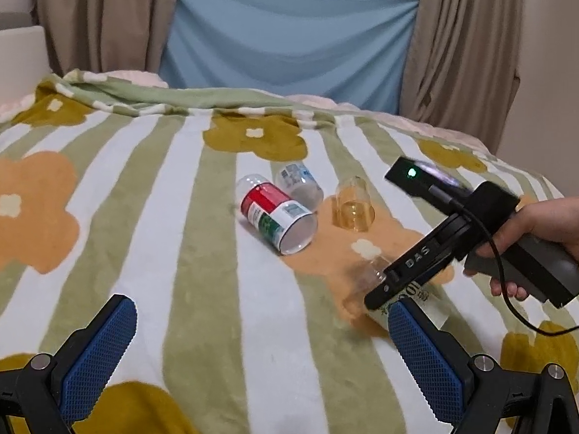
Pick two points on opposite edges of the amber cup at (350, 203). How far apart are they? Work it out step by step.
True size: about 6.2 cm
Edge pixels: (334, 202), (372, 206)
Apparent size = sqrt((372 - 334)^2 + (206 - 202)^2) = 38 px
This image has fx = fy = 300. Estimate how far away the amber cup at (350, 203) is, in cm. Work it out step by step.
Distance = focal length * true size / apparent size = 300 * 6.2 / 38 = 48.9 cm
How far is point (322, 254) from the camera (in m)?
0.409
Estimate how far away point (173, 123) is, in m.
0.692
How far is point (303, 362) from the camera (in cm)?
26.6
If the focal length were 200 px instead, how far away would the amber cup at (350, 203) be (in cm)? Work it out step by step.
Distance = focal length * true size / apparent size = 200 * 6.2 / 38 = 32.6 cm
